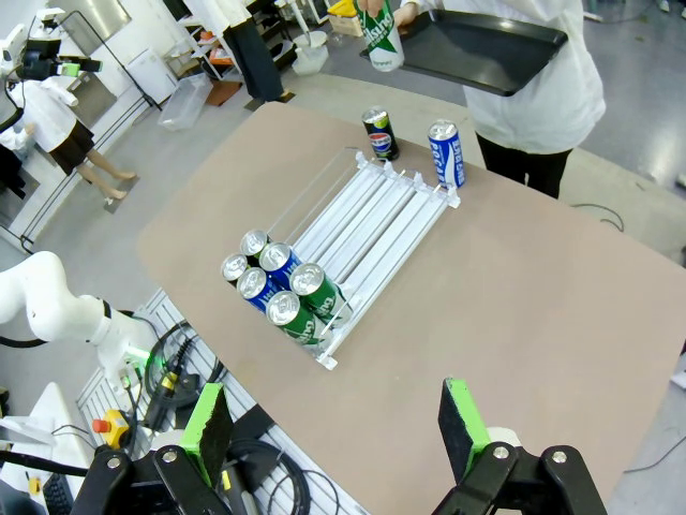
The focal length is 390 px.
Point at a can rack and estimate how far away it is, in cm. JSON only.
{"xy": [362, 215], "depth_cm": 74.5}
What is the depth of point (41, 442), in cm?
79.7
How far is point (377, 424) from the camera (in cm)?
54.9
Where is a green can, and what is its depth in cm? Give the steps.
Location: (286, 313)
Endpoints: (284, 332), (307, 309)
Size in the image = sqrt((307 - 284)^2 + (332 - 309)^2) = 33 px
Actual size ≈ 4.6 cm
Depth = focal length * actual size / size in the image = 390 * 4.6 / 33 = 54.4 cm
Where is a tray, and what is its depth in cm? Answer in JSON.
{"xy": [491, 54], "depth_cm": 66.3}
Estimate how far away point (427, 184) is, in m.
0.735
